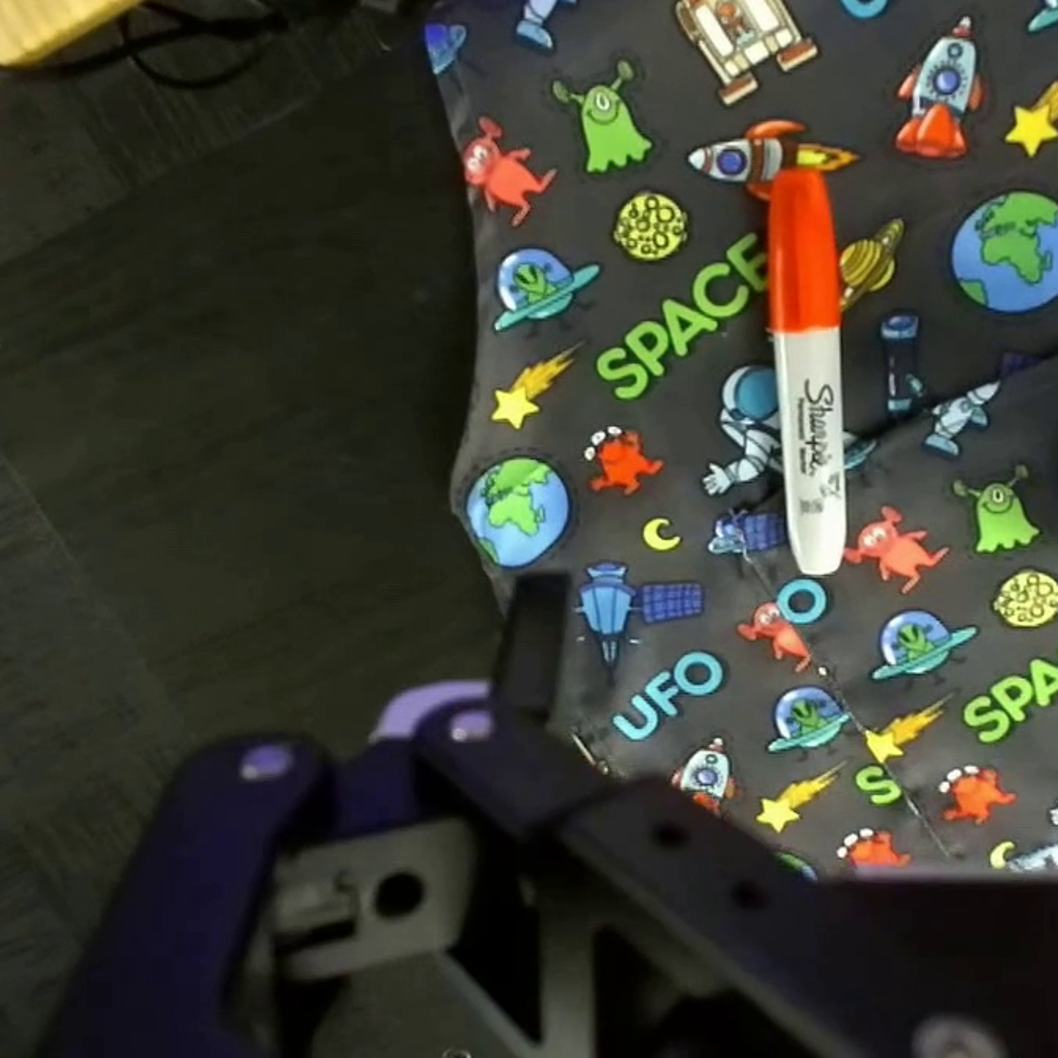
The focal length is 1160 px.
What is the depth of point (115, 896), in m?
0.091
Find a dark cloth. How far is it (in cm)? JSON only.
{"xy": [1044, 429], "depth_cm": 39.2}
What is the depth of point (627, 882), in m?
0.086
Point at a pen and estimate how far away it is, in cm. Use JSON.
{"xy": [813, 444], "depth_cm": 38.7}
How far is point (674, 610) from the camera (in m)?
0.432
